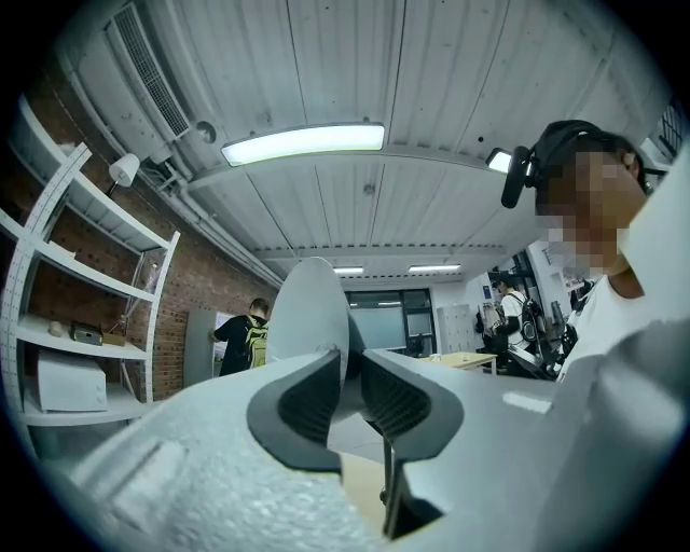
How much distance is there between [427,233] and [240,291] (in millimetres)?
3449

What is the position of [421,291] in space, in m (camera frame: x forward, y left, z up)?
(4.663, -2.318, -0.550)

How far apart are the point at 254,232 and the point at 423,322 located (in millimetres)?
4699

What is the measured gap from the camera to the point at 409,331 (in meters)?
4.264

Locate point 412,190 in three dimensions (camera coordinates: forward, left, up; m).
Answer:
(1.714, -0.796, 0.985)

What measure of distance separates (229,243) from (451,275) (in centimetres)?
549.7

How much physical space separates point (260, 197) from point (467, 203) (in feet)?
8.873

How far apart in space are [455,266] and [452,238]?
67.5 centimetres

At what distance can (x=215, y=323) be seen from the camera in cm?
144.3

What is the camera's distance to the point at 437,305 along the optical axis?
426.2cm

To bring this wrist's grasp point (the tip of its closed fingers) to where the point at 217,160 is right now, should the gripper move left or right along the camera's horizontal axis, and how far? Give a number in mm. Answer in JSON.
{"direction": "left", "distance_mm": 1305}

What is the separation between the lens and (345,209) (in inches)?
81.41

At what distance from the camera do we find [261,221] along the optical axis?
2.225m

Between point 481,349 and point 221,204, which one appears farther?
point 481,349

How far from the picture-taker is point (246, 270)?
288.7 cm

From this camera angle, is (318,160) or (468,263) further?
(468,263)

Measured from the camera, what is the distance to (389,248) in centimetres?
294.0

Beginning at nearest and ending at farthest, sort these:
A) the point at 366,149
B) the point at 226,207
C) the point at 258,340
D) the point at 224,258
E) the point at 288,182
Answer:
the point at 366,149
the point at 258,340
the point at 288,182
the point at 226,207
the point at 224,258

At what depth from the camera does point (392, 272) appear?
4207 millimetres

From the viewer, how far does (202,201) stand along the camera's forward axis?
166.2cm

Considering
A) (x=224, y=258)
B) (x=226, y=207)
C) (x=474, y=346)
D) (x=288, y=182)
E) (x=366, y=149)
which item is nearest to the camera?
(x=366, y=149)

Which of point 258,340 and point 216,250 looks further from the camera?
point 216,250

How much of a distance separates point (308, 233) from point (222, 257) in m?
1.460

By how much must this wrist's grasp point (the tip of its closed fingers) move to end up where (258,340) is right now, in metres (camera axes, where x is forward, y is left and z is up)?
(1.050, 0.702, -0.481)

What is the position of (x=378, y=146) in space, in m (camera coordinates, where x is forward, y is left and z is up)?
(0.945, -0.236, 0.886)

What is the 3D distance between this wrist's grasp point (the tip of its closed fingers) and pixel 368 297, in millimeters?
4653

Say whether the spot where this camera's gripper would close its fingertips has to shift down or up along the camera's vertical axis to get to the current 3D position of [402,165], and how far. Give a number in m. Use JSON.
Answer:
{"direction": "up", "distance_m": 1.155}
